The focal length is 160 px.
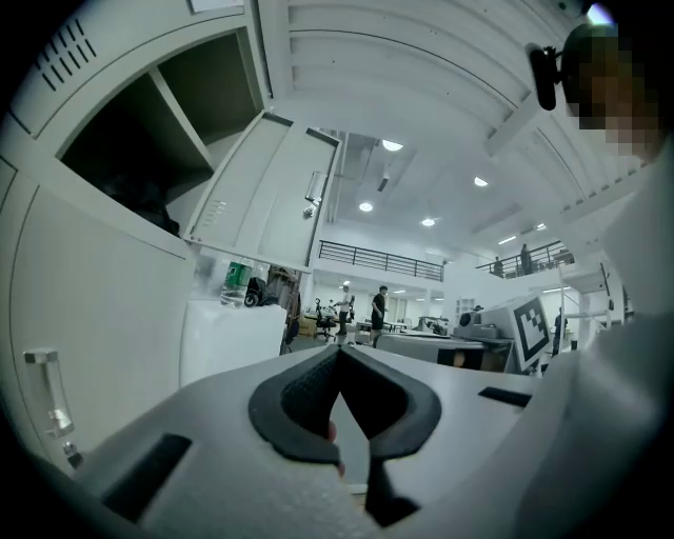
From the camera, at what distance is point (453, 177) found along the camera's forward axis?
3636 millimetres

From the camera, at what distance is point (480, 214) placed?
4.444 metres

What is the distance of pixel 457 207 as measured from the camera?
455.7 cm

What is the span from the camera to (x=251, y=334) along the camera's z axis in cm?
43.0

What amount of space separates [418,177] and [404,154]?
863mm

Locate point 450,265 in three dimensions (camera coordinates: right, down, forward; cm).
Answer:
(465.8, 1.4, 584.0)

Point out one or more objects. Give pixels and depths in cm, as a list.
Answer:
- door (275, 191): 31.6 cm

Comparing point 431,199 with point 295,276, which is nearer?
point 295,276

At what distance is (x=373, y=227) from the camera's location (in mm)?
6245

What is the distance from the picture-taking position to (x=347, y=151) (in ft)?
11.992

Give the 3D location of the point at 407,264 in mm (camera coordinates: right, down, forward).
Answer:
(2707, -29, 5974)

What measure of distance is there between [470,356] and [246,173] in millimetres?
476

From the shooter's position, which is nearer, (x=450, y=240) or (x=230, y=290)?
(x=230, y=290)

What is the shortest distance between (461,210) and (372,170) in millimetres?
3462

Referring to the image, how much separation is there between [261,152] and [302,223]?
0.216 meters

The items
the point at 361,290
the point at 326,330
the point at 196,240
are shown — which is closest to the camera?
the point at 196,240

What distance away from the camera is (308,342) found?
345.5 centimetres

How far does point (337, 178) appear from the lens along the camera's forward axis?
4397 millimetres
